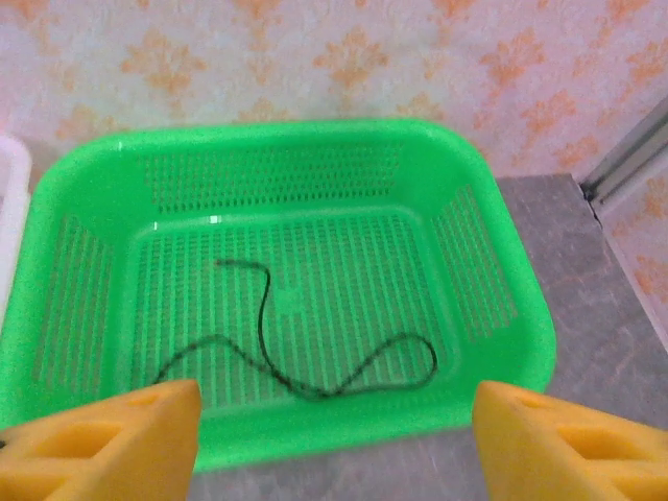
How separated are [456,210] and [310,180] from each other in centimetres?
14.6

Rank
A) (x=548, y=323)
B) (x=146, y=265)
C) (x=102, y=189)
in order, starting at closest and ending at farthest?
(x=548, y=323) < (x=102, y=189) < (x=146, y=265)

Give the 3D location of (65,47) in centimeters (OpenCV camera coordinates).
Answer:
(-18.8, -13.7, 27.8)

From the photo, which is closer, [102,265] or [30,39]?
[30,39]

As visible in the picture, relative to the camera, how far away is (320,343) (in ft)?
1.206

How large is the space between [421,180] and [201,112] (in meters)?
0.216

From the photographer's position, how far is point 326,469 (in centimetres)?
32.4

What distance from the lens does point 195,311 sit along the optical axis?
0.370m

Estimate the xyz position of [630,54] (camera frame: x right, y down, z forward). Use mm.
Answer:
(263, -173, 363)

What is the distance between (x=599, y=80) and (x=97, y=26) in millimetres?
426

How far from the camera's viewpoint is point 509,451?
0.076 meters

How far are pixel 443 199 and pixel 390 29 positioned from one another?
6.55 inches

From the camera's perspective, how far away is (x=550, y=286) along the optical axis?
42.7cm

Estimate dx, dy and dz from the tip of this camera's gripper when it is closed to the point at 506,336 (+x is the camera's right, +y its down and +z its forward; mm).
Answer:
(134, 36, 230)

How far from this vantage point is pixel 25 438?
0.064 m

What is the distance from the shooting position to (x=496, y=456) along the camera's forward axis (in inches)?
3.23

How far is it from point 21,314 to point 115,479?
0.268 metres

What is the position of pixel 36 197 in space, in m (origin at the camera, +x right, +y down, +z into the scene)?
(-0.228, -0.037, 0.304)

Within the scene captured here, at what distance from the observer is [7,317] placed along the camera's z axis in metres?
0.259

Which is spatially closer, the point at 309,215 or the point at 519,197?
the point at 309,215

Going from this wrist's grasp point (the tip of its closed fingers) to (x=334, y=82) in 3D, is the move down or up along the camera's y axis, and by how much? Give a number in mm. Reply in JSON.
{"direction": "up", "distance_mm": 172}

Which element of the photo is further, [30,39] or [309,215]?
[309,215]

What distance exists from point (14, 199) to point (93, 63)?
11.5 cm

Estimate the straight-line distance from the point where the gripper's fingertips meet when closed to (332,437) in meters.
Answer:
0.172

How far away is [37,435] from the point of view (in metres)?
0.065

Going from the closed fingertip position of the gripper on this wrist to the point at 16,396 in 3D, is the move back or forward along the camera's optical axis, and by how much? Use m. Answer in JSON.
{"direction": "forward", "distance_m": 0.151}

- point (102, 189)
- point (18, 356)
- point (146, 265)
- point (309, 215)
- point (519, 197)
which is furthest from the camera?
point (519, 197)
